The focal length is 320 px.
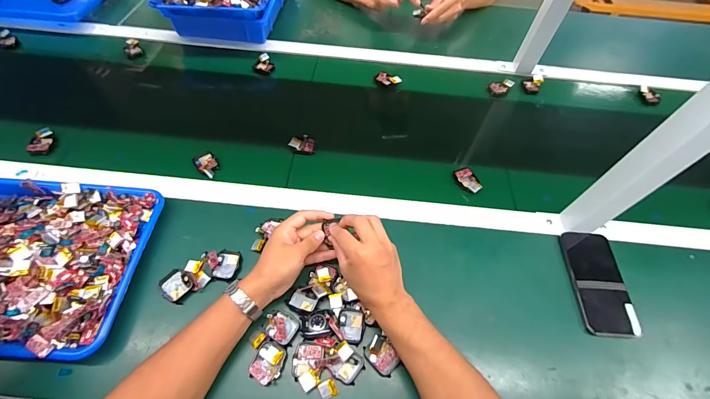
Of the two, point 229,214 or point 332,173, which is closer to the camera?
point 229,214

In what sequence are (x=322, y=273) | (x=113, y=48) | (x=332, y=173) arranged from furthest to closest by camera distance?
(x=113, y=48)
(x=332, y=173)
(x=322, y=273)

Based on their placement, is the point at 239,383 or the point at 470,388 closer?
the point at 470,388

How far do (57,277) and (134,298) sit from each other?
98mm

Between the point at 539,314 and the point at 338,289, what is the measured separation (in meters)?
0.294

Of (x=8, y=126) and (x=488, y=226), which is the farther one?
(x=8, y=126)

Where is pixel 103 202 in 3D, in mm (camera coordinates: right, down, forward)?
(-396, 5, 511)

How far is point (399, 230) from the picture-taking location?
55.2 cm

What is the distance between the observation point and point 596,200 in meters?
0.476

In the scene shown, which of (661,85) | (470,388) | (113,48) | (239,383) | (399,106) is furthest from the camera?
(399,106)

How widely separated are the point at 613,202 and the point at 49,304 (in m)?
0.766

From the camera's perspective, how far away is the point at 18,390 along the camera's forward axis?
1.405 ft

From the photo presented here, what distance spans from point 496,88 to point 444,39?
277 millimetres

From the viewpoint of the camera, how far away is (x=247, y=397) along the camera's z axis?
401 millimetres

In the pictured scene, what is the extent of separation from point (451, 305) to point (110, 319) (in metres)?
0.461

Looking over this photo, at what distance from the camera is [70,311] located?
415 millimetres

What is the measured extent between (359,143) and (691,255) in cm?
85.6

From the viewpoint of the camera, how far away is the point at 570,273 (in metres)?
0.497

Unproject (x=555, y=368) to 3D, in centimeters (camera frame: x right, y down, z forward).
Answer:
(26.6, 22.5, 43.1)

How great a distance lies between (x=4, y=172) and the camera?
549 millimetres

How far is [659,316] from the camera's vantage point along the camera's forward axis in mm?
473

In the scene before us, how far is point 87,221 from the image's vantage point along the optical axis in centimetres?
47.8

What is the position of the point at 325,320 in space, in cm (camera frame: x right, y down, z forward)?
(-4.0, 16.5, 44.2)
